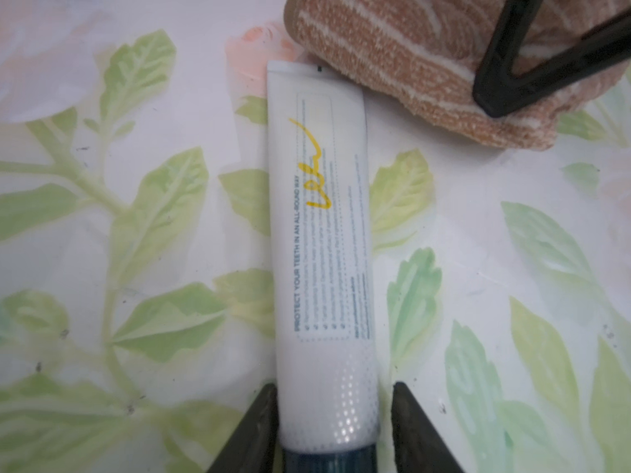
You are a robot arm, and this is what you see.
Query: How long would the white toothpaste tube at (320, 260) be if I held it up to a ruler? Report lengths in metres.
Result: That's around 0.144 m.
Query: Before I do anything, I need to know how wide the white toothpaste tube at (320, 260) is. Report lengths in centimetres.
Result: Best guess: 3.5 cm.
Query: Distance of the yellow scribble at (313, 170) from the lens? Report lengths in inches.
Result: About 4.3 in.
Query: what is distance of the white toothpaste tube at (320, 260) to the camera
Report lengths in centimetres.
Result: The white toothpaste tube at (320, 260) sits about 9.6 cm away.
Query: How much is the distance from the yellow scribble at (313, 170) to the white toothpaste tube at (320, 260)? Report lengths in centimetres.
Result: Roughly 3.5 cm in a straight line.
